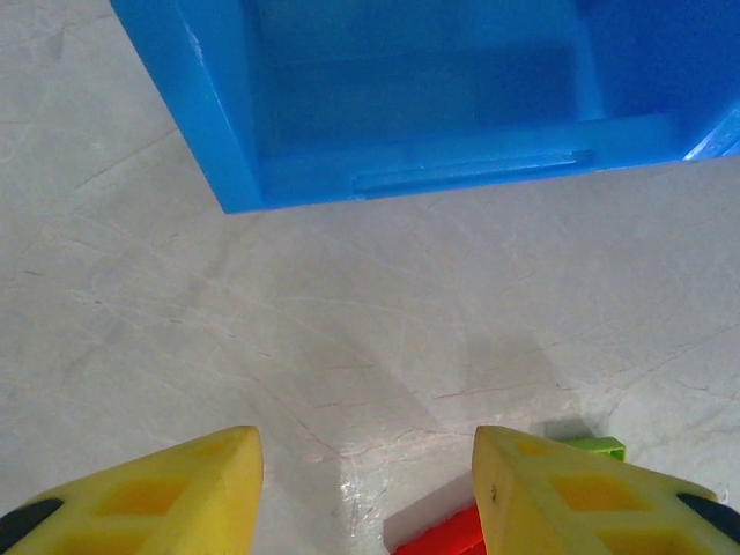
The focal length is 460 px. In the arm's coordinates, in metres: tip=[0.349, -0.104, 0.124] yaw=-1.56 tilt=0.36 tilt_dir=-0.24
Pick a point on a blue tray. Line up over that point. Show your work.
Blue tray: pixel (302, 101)
Spot straight below the gripper: (342, 334)
Offset right in the image ≈ -0.015 m
Offset up in the image ≈ 0.095 m
Image right, in the arm's axes = (cos(yaw), sin(yaw)) = (cos(-1.56), sin(-1.56)) = (0.011, -1.000)
Image up, in the arm's axes = (-sin(yaw), cos(yaw)) = (1.000, 0.011)
Move = offset right · image right + offset up · image up = -0.015 · (0.011, -1.000) + 0.095 · (1.000, 0.011) = (0.095, 0.016) m
Target = tip + move = (0.349, -0.104) + (0.095, 0.016) = (0.444, -0.088) m
Length of the move = √(0.095² + 0.016²) = 0.096 m
Already lined up (within 0.02 m)? 0.096 ≥ 0.02, so no
